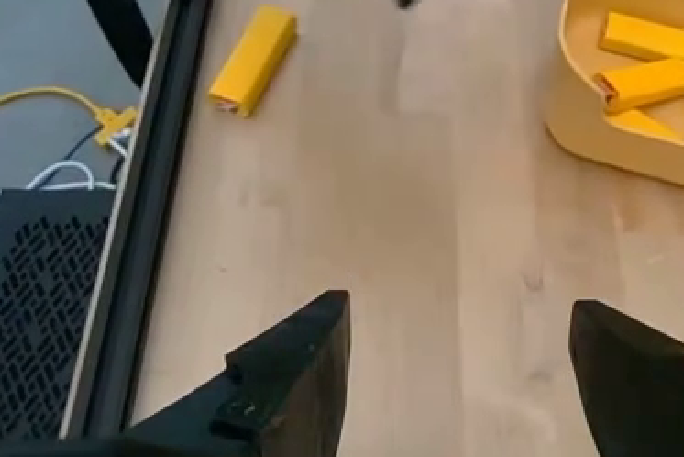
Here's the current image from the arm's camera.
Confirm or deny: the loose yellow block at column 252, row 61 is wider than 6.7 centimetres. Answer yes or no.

No

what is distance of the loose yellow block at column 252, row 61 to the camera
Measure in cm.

Around 35.6 centimetres.

